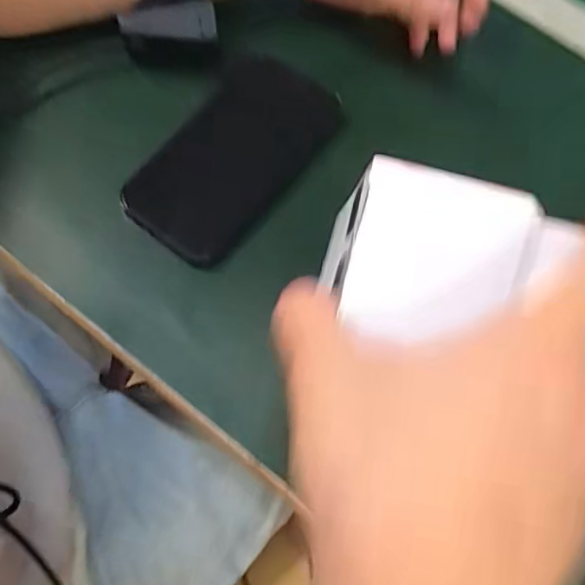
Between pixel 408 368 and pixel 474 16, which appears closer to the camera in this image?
pixel 408 368

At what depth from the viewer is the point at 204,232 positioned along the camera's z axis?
0.386m

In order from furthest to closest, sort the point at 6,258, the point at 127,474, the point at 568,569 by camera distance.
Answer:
the point at 127,474
the point at 6,258
the point at 568,569

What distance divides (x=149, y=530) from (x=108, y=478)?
0.177ft

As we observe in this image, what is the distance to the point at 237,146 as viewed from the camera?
414mm

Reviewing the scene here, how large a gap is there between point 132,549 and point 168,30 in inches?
15.54

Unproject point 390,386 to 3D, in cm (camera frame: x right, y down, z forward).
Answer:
(3.0, 2.9, 18.0)

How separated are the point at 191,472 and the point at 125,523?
0.067 metres

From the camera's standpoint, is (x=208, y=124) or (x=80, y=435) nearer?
(x=208, y=124)

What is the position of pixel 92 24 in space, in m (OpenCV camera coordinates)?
(-0.142, -0.189, 0.418)

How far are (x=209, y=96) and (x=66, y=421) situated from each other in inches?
11.23

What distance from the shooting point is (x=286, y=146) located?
0.418m

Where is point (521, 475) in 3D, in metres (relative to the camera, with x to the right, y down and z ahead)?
(0.065, 0.052, 0.166)

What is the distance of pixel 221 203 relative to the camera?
0.395 metres

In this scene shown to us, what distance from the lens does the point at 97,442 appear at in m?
0.477

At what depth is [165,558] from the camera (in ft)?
1.501

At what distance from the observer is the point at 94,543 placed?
0.453 metres

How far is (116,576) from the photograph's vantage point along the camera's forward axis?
1.463 feet

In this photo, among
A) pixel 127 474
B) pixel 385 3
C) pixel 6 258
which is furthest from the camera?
pixel 127 474

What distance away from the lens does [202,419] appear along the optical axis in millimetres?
346

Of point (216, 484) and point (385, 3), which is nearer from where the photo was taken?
point (385, 3)

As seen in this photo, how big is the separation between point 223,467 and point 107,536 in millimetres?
107

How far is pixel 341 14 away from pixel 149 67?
153 mm
